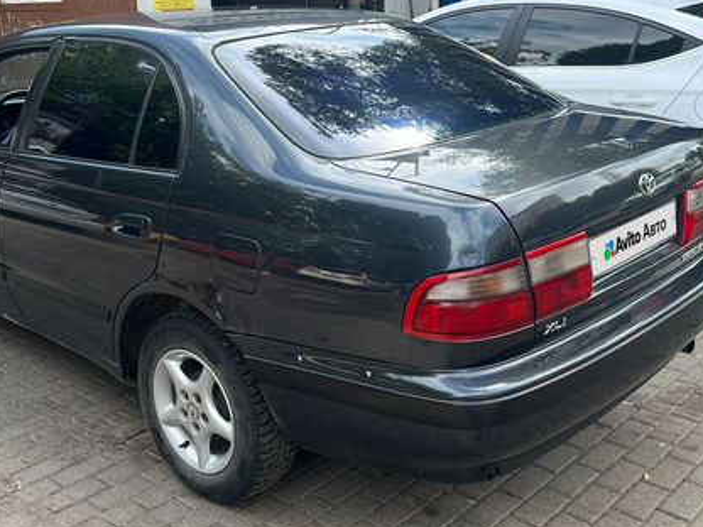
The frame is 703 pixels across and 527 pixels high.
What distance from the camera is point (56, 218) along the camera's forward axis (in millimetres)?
3467

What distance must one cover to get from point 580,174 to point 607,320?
449mm

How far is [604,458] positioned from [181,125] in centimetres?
196

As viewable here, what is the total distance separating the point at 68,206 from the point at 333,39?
119 centimetres

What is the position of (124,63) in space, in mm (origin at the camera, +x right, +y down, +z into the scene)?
(-855, -753, 3386)

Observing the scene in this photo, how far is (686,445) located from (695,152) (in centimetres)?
111

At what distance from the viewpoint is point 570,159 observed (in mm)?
2904

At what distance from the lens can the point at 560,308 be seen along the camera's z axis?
8.77ft

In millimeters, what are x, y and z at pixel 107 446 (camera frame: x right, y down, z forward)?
(-961, 720, 3600)

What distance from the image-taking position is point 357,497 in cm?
327

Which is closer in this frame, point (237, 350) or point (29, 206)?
point (237, 350)

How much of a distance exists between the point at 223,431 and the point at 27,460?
93cm

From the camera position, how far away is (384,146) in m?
2.97

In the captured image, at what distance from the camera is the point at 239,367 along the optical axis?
292cm

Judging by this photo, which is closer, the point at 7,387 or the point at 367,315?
the point at 367,315

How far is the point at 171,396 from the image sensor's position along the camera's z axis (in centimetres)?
327

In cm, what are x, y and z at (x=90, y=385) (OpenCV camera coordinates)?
(-117, 55, 410)

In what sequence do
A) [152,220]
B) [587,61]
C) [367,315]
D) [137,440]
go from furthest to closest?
[587,61], [137,440], [152,220], [367,315]

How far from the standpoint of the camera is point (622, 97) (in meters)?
5.33

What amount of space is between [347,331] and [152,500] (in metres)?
1.15

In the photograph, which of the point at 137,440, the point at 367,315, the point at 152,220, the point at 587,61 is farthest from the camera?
the point at 587,61

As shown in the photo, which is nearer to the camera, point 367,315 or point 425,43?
point 367,315

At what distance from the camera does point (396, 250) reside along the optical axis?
8.18 ft
